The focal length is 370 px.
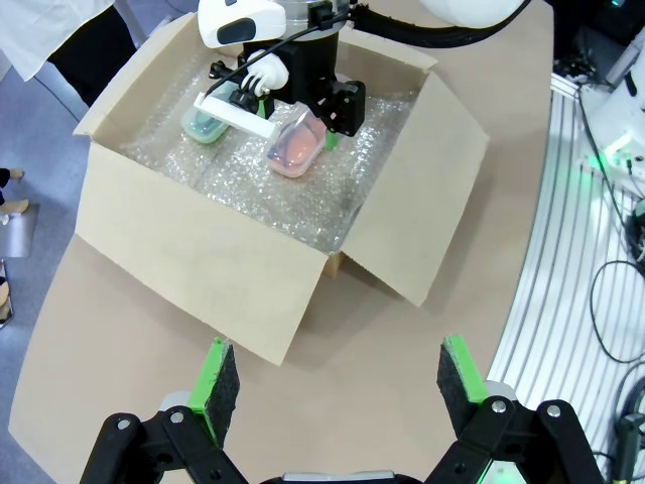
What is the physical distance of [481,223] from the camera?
1.423 ft

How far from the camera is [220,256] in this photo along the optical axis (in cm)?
35.8

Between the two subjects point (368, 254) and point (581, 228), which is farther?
point (581, 228)

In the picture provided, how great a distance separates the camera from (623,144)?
554 millimetres

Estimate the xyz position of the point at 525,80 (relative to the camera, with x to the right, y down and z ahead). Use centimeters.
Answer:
(33.7, -27.8, 49.6)

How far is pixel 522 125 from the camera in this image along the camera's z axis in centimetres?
47.1

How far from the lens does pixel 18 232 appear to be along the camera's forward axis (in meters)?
1.47

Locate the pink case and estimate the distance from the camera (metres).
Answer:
(298, 147), 0.446 metres

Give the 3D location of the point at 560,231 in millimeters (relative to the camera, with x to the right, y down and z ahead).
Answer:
(436, -29, 569)

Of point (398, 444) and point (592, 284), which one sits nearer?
point (398, 444)

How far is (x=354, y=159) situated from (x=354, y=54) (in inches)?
5.46

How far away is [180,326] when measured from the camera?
16.46 inches

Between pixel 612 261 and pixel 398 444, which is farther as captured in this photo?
pixel 612 261

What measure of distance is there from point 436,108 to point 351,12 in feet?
0.51

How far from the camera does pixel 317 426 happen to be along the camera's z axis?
1.249 feet

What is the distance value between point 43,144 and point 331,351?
215.2 cm

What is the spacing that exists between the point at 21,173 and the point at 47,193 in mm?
311

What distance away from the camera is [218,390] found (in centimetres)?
11.1
